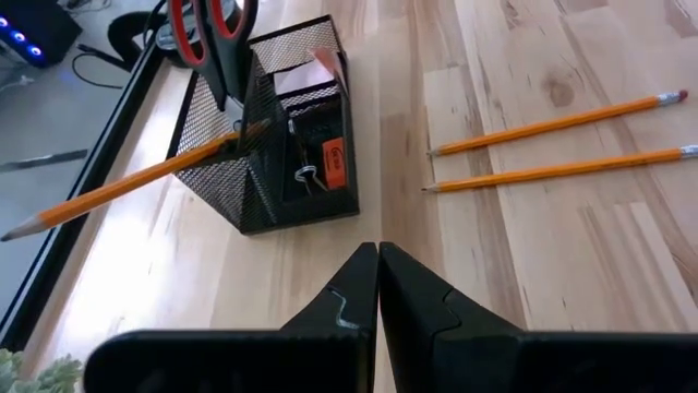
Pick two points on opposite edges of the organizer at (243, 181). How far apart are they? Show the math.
Actual size ~ 12.7 cm
Edge pixels: (251, 66), (282, 227)
Size in the image = sqrt((282 - 251)**2 + (227 - 66)**2) = 164 px
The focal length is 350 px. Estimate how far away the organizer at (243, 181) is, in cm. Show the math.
Distance from the camera = focal length * actual size / size in the image = 350 * 12.7 / 164 = 27.1 cm
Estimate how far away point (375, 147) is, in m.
0.32
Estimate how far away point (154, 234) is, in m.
0.34
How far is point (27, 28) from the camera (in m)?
2.68
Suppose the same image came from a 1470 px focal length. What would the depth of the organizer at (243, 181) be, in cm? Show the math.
Distance from the camera = focal length * actual size / size in the image = 1470 * 12.7 / 164 = 113.8 cm
